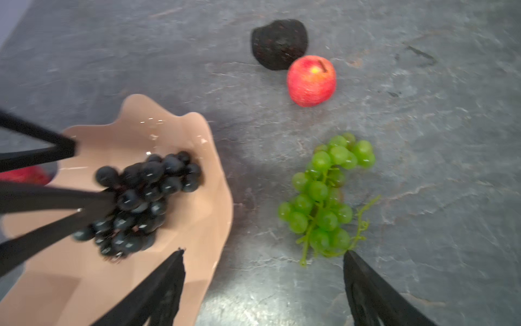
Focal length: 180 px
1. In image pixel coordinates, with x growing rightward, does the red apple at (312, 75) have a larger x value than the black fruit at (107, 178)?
Yes.
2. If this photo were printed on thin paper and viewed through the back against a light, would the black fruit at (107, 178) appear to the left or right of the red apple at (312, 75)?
Right.
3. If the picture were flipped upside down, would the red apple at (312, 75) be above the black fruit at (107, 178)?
No.
